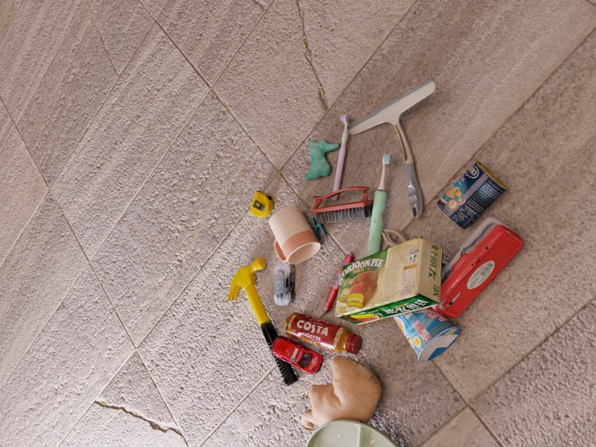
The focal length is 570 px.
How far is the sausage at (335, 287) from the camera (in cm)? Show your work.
Edge pixels: (352, 253), (323, 313)
True size across the view ~ 14.5 cm
Apparent size = sqrt((352 - 323)**2 + (313 - 253)**2) = 67 px
Depth = focal length * true size / apparent size = 570 * 14.5 / 67 = 123.4 cm
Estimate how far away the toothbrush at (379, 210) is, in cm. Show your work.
Edge pixels: (386, 153), (372, 255)
True size across the view ~ 21.3 cm
Apparent size = sqrt((386 - 372)**2 + (255 - 153)**2) = 103 px
Depth = focal length * true size / apparent size = 570 * 21.3 / 103 = 117.9 cm
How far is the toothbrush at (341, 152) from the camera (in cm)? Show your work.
Edge pixels: (345, 114), (337, 200)
True size across the view ~ 19.1 cm
Apparent size = sqrt((345 - 337)**2 + (200 - 114)**2) = 86 px
Depth = focal length * true size / apparent size = 570 * 19.1 / 86 = 126.6 cm
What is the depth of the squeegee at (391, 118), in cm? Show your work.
Edge pixels: (417, 85), (417, 218)
True size across the view ~ 27.0 cm
Apparent size = 218 - 85 = 133 px
Depth = focal length * true size / apparent size = 570 * 27.0 / 133 = 115.7 cm
